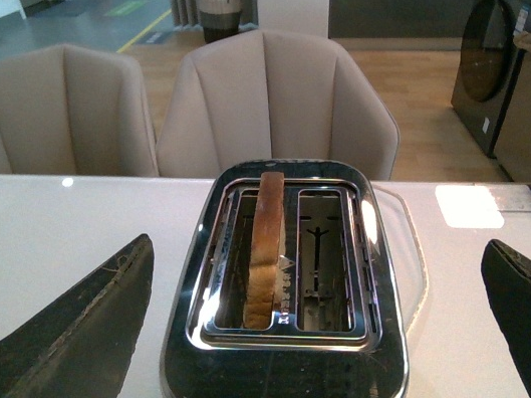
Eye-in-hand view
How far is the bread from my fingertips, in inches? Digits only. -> 7.1
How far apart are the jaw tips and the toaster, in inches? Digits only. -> 6.2
